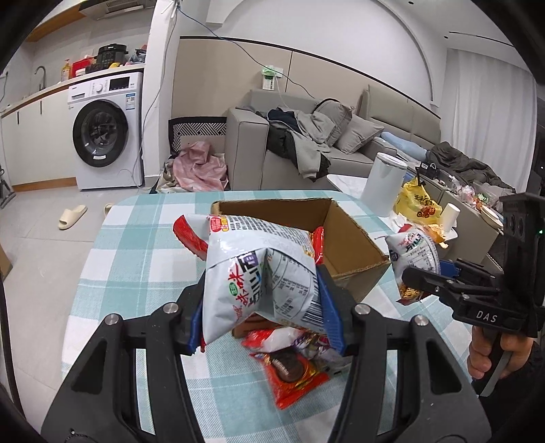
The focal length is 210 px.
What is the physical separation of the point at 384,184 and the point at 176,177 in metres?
1.869

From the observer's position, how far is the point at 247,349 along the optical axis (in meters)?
0.293

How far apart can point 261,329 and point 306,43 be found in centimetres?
319.1

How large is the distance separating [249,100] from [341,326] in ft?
9.466

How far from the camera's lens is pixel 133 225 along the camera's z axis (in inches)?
19.81

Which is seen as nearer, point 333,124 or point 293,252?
point 293,252

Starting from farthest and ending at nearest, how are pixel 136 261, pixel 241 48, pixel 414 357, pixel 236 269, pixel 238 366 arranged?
1. pixel 241 48
2. pixel 136 261
3. pixel 238 366
4. pixel 236 269
5. pixel 414 357

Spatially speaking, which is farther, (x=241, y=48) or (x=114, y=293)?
(x=241, y=48)

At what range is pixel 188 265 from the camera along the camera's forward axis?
1.416ft

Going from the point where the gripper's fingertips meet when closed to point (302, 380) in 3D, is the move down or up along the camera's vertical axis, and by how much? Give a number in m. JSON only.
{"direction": "down", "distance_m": 0.213}

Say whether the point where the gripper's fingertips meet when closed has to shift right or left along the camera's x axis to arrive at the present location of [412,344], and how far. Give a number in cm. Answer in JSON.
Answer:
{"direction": "right", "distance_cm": 5.5}

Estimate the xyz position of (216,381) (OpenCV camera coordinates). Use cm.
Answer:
(-7.8, 25.9, 23.7)

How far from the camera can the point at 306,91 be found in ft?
8.415

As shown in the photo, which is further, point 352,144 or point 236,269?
point 352,144

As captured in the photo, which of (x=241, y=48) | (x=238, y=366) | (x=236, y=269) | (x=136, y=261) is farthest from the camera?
(x=241, y=48)

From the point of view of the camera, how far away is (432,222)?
39.75 inches

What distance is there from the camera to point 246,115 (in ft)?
6.531

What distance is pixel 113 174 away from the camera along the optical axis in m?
1.726

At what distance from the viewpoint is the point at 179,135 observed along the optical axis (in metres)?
2.489

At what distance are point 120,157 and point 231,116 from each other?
1271 mm

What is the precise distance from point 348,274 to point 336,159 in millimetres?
1932

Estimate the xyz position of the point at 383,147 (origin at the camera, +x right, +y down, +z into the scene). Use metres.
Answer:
(1.432, -0.799, 2.210)

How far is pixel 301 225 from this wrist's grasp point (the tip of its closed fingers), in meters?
0.383

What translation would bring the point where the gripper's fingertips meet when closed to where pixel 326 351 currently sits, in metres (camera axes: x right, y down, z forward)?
(0.081, 0.153, 0.097)

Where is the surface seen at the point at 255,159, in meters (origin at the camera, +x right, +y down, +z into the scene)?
(-0.105, -0.507, 1.991)

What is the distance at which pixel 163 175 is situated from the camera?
2.039 meters

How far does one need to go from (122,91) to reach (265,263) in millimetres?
2097
